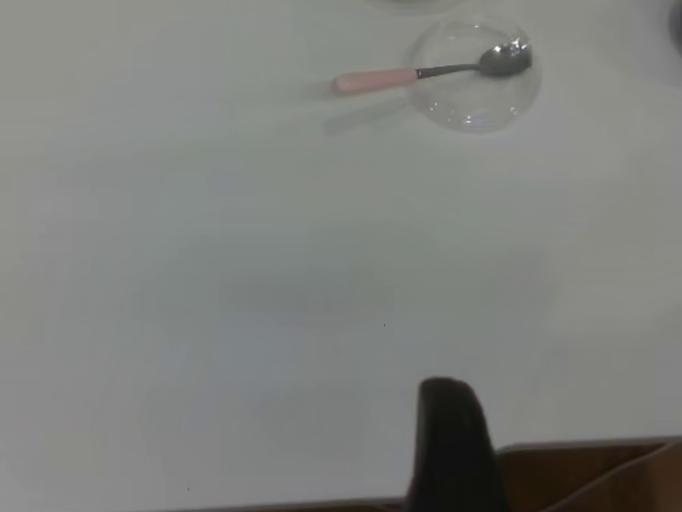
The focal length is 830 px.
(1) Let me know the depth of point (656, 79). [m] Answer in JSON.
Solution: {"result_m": 0.57}
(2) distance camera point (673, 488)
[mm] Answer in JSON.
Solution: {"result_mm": 1230}
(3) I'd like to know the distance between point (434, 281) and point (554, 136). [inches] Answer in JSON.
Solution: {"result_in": 5}
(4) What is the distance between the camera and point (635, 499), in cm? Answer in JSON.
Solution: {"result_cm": 122}
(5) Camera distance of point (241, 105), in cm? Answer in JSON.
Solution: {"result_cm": 55}
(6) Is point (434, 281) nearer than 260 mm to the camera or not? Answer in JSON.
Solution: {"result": false}
